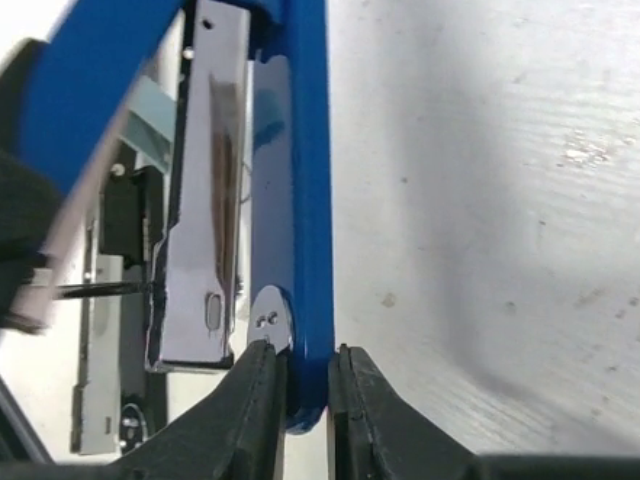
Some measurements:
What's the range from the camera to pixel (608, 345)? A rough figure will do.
about 15 cm
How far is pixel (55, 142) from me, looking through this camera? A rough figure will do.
about 12 cm
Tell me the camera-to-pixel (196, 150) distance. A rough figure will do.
about 15 cm
